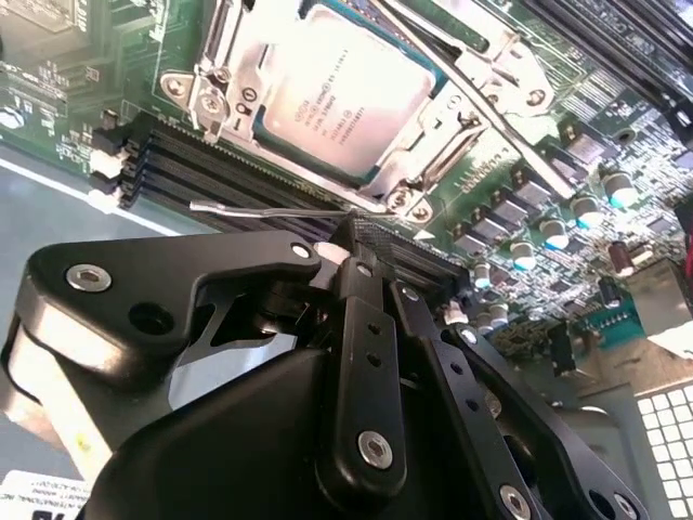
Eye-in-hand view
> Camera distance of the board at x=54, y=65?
13.5 cm
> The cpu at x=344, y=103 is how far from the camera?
12.3 cm
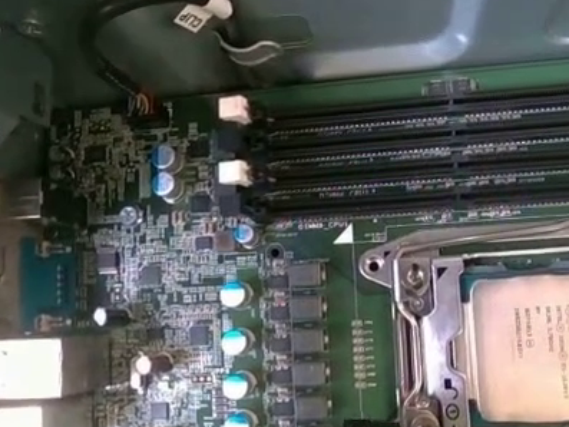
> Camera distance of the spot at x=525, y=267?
16.3 cm
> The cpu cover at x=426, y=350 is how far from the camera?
16.4 cm
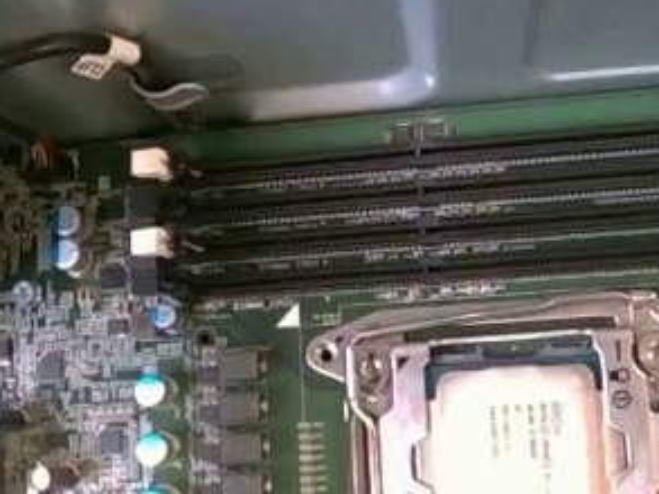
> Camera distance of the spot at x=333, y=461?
22.2 cm
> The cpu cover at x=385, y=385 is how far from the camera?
21.8 cm
